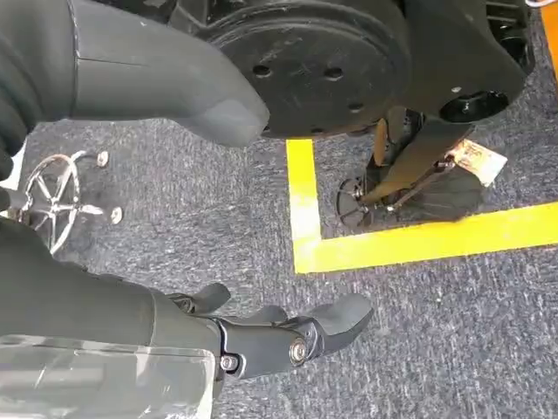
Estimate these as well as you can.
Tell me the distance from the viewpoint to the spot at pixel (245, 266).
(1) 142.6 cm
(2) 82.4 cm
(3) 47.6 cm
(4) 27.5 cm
(2) 82.4 cm

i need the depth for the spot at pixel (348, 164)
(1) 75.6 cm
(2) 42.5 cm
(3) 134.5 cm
(1) 75.6 cm

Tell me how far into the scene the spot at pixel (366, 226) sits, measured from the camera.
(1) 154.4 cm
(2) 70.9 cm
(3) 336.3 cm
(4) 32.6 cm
(2) 70.9 cm

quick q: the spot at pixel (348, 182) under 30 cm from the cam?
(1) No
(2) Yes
(1) No

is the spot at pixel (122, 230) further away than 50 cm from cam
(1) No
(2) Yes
(2) Yes

